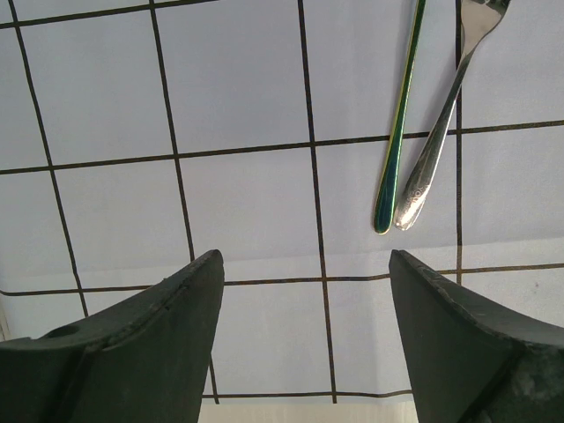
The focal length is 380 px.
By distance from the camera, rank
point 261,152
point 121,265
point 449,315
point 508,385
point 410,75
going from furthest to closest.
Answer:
point 121,265, point 261,152, point 410,75, point 449,315, point 508,385

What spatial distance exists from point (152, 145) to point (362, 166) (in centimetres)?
12.7

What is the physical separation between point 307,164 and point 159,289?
136 millimetres

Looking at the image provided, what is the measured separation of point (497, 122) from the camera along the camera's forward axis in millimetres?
199

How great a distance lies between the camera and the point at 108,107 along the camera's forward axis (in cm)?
23.4

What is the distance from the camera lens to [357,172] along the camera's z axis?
21.8 cm

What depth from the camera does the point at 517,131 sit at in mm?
199

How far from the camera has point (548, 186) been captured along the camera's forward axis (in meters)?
0.202

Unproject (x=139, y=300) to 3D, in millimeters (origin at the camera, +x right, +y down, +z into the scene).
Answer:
(-35, 22, 96)

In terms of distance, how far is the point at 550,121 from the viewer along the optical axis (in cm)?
19.5

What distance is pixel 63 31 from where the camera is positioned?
8.96 inches

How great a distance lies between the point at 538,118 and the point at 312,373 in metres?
0.207

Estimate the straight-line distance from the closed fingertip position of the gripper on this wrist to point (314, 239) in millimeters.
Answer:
83

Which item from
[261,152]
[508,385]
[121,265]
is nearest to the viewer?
[508,385]

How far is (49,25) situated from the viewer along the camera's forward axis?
0.748 ft

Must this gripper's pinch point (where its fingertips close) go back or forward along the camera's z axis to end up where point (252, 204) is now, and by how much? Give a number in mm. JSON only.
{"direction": "forward", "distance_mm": 84}

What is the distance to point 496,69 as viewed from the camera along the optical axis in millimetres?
193

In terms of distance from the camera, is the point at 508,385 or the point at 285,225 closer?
the point at 508,385

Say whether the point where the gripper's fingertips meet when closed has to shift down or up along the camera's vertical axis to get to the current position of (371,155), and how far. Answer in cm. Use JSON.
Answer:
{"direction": "up", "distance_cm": 5.1}

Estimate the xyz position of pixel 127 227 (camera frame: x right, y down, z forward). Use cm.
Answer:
(-9.8, 1.0, 24.9)

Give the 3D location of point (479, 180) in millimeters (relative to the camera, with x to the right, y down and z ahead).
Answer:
(113, -18, 207)

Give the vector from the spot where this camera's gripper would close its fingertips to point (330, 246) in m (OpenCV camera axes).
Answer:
(0.020, 0.003, 0.082)

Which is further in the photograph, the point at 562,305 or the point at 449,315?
the point at 562,305

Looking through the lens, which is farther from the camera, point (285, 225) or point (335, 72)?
point (285, 225)

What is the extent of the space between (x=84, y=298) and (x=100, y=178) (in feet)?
0.280

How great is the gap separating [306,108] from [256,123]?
3.0 cm

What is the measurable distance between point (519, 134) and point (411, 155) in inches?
2.33
